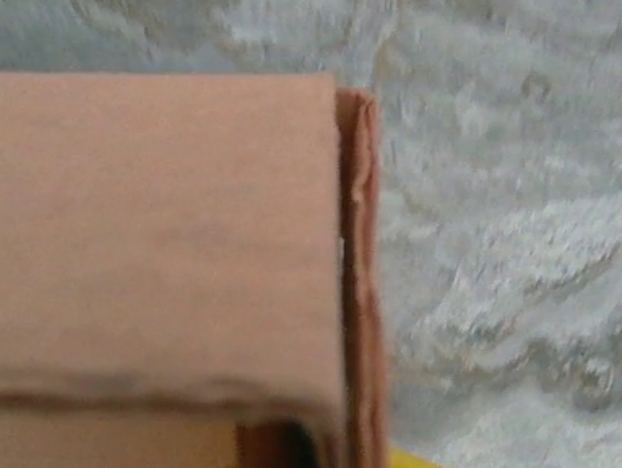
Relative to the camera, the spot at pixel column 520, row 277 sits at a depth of 0.286 m.
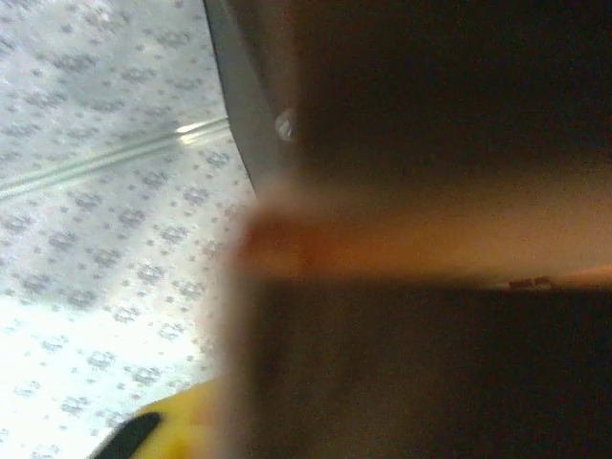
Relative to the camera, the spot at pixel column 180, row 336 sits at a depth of 0.700 m.
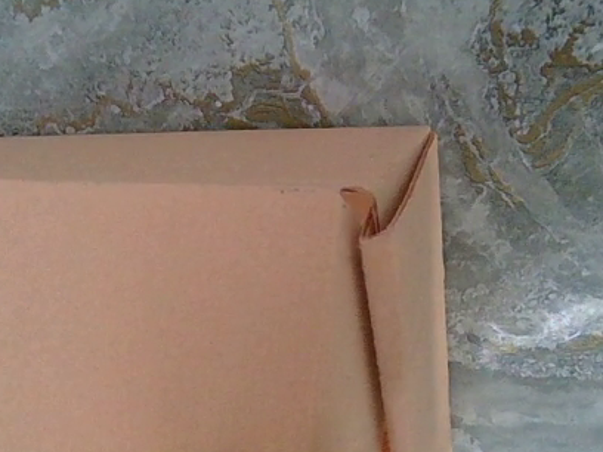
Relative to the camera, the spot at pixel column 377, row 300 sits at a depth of 0.097 m.
